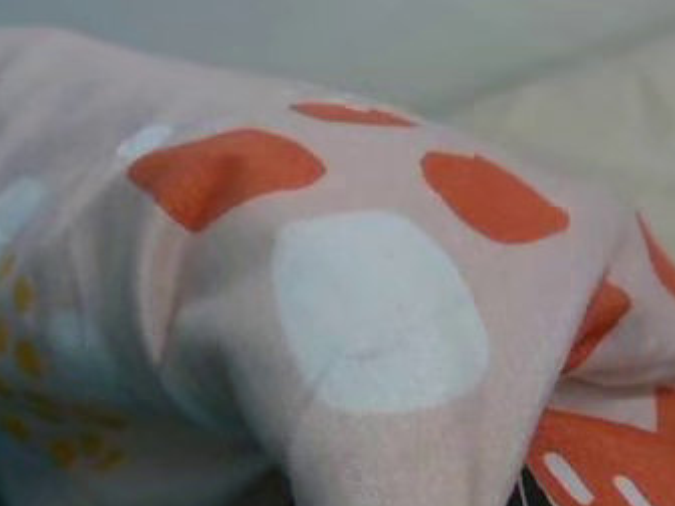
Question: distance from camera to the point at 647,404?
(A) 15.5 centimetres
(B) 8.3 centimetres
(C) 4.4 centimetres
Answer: A

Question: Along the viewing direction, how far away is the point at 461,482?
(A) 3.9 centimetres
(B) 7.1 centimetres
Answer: B

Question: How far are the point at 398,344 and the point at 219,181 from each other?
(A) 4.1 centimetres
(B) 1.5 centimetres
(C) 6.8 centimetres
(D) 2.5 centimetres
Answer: A

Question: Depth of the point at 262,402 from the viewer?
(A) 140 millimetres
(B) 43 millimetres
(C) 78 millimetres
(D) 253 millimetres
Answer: C

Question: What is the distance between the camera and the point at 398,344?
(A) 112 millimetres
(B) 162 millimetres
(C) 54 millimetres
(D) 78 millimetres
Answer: D

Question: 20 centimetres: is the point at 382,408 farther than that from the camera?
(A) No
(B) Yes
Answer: A

